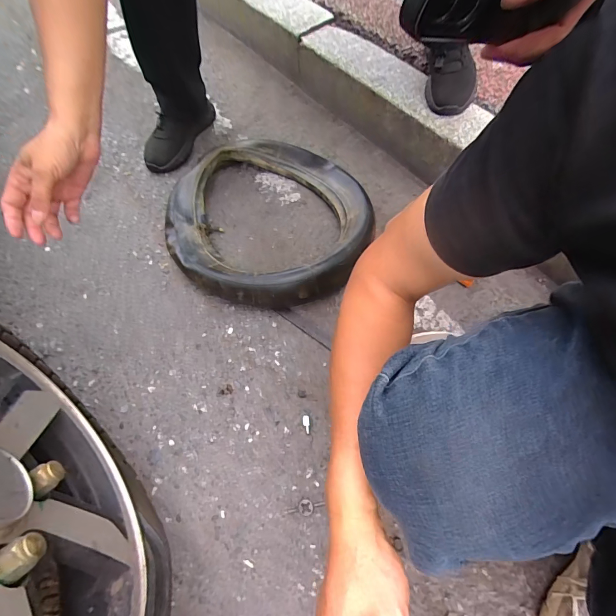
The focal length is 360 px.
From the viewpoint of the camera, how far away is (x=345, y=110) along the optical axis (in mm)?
895

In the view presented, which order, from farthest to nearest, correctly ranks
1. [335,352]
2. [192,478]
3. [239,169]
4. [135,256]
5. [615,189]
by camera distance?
[239,169] → [135,256] → [192,478] → [335,352] → [615,189]

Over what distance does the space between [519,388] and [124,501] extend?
38.7cm

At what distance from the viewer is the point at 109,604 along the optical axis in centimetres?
30.1

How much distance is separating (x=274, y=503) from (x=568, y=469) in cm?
40.2

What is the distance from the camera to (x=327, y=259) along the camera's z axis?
2.045 ft

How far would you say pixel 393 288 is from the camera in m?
0.337

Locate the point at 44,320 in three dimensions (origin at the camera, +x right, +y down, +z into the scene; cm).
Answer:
(-47.3, 2.2, 65.2)

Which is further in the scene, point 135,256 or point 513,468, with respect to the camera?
point 135,256

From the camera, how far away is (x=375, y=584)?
0.264 meters

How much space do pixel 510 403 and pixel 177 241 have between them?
612 millimetres

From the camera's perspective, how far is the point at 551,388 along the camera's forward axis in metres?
0.220

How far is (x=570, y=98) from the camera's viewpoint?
7.21 inches

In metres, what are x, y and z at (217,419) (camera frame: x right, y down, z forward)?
(-0.139, 0.171, 0.560)

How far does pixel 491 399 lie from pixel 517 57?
210 millimetres

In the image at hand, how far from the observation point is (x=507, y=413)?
0.672 ft

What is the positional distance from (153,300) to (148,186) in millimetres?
304

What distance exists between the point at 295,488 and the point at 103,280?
0.515 meters

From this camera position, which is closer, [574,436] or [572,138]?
[572,138]

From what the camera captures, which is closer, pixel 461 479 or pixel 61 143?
pixel 461 479

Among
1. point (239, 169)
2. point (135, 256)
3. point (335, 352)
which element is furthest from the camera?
point (239, 169)

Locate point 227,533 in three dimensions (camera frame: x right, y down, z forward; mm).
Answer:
(-107, 303, 488)

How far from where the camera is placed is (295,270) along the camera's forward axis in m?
0.613
